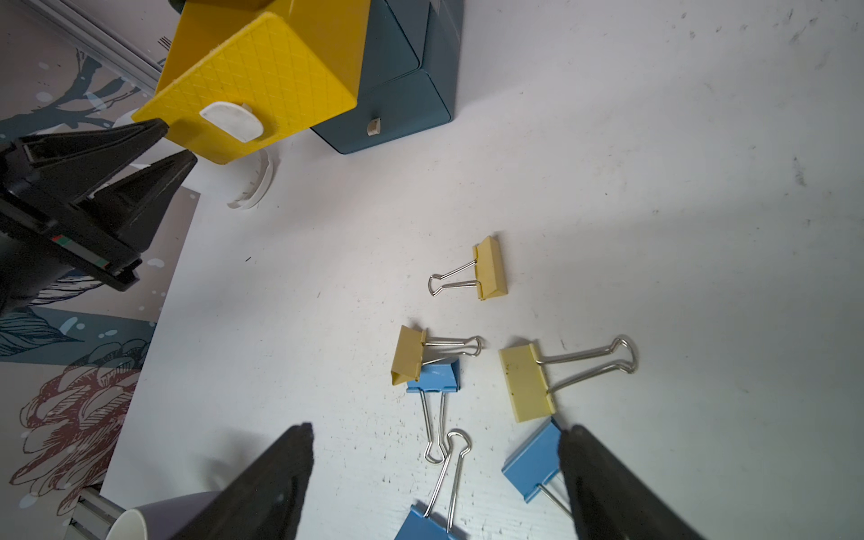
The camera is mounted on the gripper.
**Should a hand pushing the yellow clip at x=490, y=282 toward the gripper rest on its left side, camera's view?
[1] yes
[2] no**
2

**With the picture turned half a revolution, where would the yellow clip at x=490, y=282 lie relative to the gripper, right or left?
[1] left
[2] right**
1

